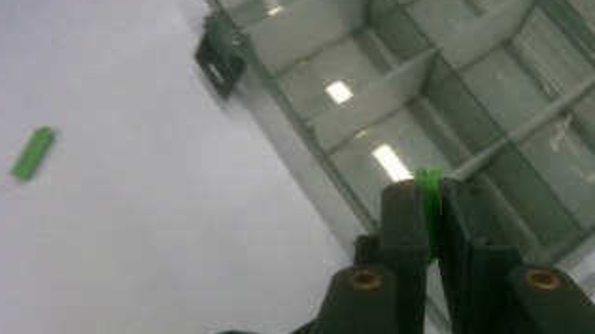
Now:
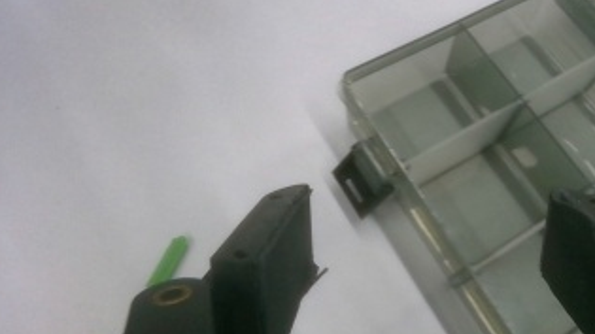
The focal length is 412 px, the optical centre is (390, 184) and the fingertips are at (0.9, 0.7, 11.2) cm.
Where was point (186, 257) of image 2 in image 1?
[53, 147]
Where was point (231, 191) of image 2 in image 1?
[97, 84]
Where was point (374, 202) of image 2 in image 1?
[233, 80]
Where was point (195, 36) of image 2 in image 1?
out of view
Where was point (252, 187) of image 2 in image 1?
[119, 81]
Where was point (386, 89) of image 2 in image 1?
out of view
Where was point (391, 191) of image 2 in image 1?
[243, 65]
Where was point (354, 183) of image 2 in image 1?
[215, 67]
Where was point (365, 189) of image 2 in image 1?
[222, 68]
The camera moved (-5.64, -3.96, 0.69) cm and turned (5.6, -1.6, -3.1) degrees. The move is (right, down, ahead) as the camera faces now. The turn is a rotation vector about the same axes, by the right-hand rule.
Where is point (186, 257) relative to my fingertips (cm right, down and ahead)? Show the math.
Same point in image 1: (53, 147)
Lens distortion: small
With the camera's turn undone = (53, 147) rotated by (-5.6, 1.6, 3.1) degrees = (75, 170)
Parallax in x = 75 - 186 = -111 px
Pixels from centre = 75 - 390 = -315 px
Depth = (focal length · move right - pixels from centre · move ahead) / parallax = (412 · (-5.64) - (-315) · 0.69) / (-111) = (-2323.68 - (-217.35)) / (-111) = -2106.33 / (-111) = 19.0 cm
Right of the camera = (x - centre x) · depth / focal length = (186 - 390) · 19.0 / 412 = -9.4 cm
Down from the camera = (y - centre y) · depth / focal length = (257 - 184) · 19.0 / 412 = 3.4 cm
From the fingertips = (right, down, depth) - fingertips = (-9.4, 3.4, 19.0) - (0.9, 0.7, 11.2) = (-10.3, 2.7, 7.8) cm
Is that point where the fingertips would close? no
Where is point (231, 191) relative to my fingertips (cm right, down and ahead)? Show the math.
Same point in image 1: (97, 84)
Lens distortion: small
With the camera's turn undone = (97, 84) rotated by (-5.6, 1.6, 3.1) degrees = (124, 113)
Parallax in x = 124 - 231 = -107 px
Pixels from centre = 124 - 390 = -266 px
Depth = (focal length · move right - pixels from centre · move ahead) / parallax = (412 · (-5.64) - (-266) · 0.69) / (-107) = (-2323.68 - (-183.54)) / (-107) = -2140.14 / (-107) = 20.0 cm
Right of the camera = (x - centre x) · depth / focal length = (231 - 390) · 20.0 / 412 = -7.7 cm
Down from the camera = (y - centre y) · depth / focal length = (191 - 184) · 20.0 / 412 = 0.3 cm
From the fingertips = (right, down, depth) - fingertips = (-7.7, 0.3, 20.0) - (0.9, 0.7, 11.2) = (-8.6, -0.4, 8.8) cm
Is that point where the fingertips would close? no
